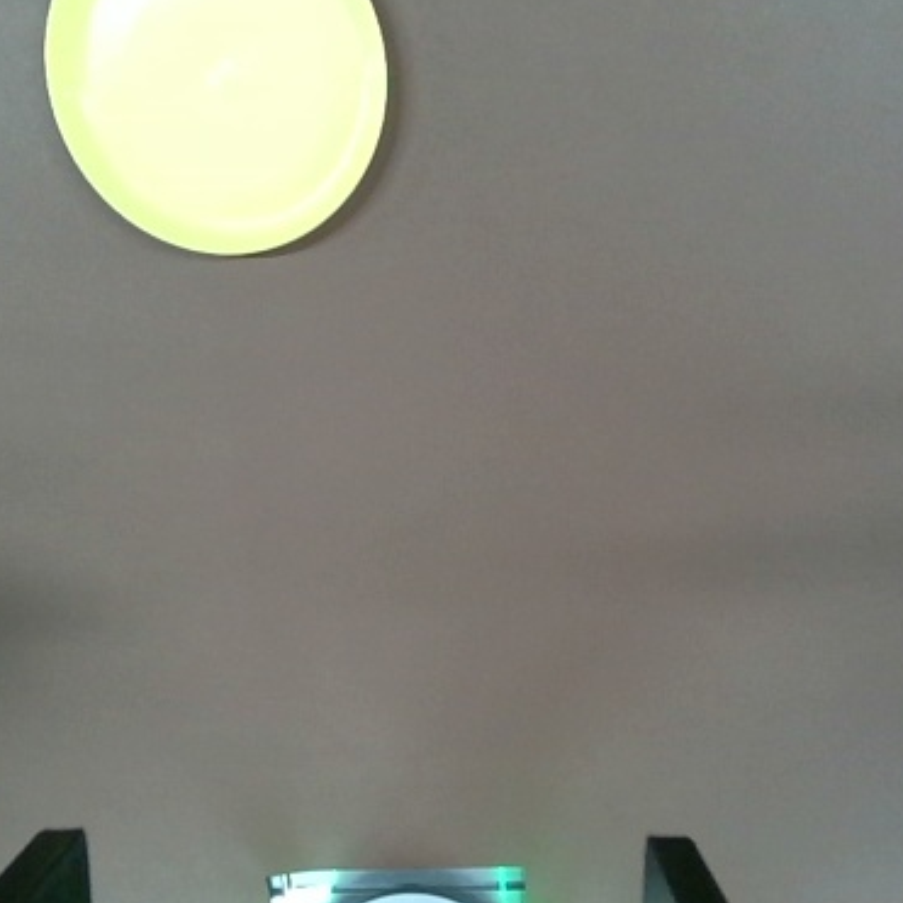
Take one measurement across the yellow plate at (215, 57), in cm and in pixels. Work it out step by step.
Real size ≈ 18.5 cm
Opposite edges: (49, 92), (385, 92)
Apparent size = 385 − 49 = 336 px
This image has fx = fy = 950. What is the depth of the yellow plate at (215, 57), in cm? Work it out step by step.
Depth = focal length × real size / apparent size = 950 × 18.5 / 336 = 52.3 cm
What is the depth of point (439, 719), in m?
0.672
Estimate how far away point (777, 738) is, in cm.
67.2
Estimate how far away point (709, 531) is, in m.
0.617
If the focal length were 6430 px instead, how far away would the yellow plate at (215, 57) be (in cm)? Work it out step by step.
Depth = focal length × real size / apparent size = 6430 × 18.5 / 336 = 354.0 cm
